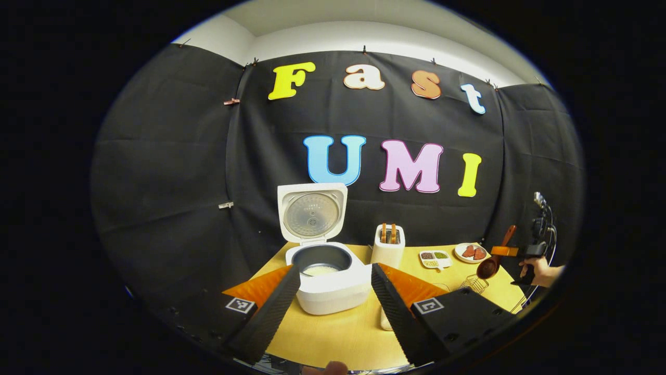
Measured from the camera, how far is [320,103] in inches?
31.23

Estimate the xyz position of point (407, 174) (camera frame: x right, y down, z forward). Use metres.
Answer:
(0.379, -0.099, 0.799)

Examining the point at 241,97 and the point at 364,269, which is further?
the point at 241,97

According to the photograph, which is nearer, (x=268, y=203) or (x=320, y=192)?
(x=320, y=192)

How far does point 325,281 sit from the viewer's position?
36.2 cm

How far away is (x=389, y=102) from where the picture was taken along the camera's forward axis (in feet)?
2.454

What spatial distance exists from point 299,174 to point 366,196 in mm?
385

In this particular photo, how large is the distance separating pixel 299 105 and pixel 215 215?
86.4 centimetres

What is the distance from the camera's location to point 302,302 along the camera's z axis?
361mm

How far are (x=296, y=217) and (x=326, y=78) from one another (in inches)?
33.96

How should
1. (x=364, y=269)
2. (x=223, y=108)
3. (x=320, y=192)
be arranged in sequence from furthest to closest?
(x=223, y=108), (x=320, y=192), (x=364, y=269)

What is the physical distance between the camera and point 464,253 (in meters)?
0.610

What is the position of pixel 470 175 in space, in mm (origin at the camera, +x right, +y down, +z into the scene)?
(754, -103, 694)

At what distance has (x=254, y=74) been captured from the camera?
2.513 feet

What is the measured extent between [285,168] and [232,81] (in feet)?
2.758

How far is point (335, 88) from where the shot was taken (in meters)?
0.761

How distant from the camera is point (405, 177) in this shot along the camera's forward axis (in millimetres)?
806

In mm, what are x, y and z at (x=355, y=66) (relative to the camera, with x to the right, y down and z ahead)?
(124, -830, 710)

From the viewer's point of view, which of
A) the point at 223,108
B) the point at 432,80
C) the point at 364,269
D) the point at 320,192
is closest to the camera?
the point at 364,269

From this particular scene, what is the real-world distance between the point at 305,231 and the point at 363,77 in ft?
3.121

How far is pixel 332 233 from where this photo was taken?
2.110 ft

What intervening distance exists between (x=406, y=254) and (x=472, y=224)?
1.652ft

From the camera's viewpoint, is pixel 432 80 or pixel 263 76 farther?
pixel 263 76
